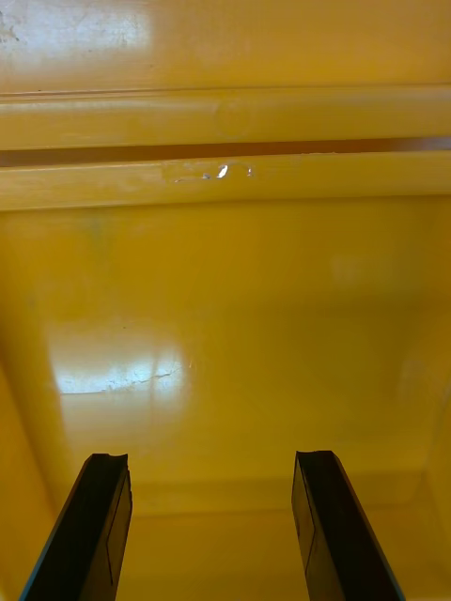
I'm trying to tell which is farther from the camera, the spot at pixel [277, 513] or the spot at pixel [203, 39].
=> The spot at pixel [277, 513].
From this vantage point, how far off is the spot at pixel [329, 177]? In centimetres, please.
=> 12.8 cm.
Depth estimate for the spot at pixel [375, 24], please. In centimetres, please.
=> 16.3 cm.
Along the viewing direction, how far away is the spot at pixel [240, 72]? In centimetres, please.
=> 17.0 cm.
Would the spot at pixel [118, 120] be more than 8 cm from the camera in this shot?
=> Yes.
